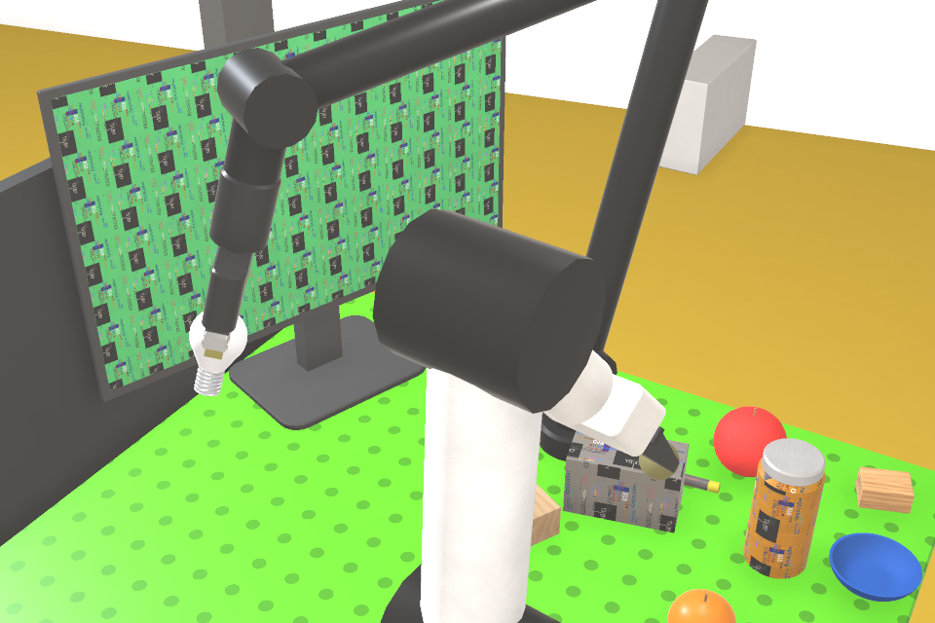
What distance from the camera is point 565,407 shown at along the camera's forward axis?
1016 mm

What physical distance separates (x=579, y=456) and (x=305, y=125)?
505 mm

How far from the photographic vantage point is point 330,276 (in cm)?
145.0

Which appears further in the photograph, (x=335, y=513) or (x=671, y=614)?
(x=335, y=513)

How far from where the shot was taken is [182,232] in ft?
4.196

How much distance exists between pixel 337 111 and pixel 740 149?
2.851 metres

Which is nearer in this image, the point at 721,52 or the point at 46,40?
the point at 721,52

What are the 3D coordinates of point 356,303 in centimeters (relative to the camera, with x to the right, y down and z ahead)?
(-15.9, -1.2, 166.8)

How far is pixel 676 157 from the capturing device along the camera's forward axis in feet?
12.446

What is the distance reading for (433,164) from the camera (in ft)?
4.868

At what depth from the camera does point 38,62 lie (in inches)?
183.38

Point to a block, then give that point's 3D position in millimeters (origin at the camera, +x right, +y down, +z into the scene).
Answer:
[884, 490], at (465, 199, 1287)

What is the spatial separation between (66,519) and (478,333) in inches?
29.93

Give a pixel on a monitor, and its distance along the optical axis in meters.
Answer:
(324, 224), 1.408 meters

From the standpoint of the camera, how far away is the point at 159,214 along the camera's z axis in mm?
1250

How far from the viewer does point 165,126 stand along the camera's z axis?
3.969 feet

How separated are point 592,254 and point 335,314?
0.391 metres

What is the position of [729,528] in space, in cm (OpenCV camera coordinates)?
(28.8, 23.9, 127.5)
